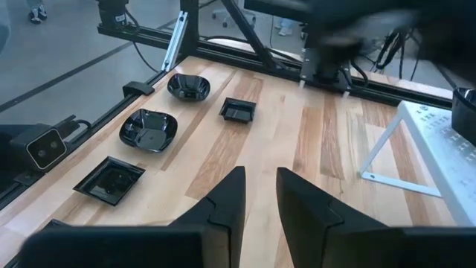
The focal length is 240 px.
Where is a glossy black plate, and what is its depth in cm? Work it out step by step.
Pixel: (189, 86)
Edge pixels: (167, 85), (209, 90)
Size in pixels = √((209 - 167)² + (90 - 85)²) = 42 px
True size ≈ 8.6 cm
Distance from the camera = focal length × true size / size in pixels = 240 × 8.6 / 42 = 49.1 cm
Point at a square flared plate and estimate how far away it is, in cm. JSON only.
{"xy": [106, 184], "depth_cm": 31.5}
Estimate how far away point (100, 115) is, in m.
0.426
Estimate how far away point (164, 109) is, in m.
0.463
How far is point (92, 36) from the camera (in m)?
2.601
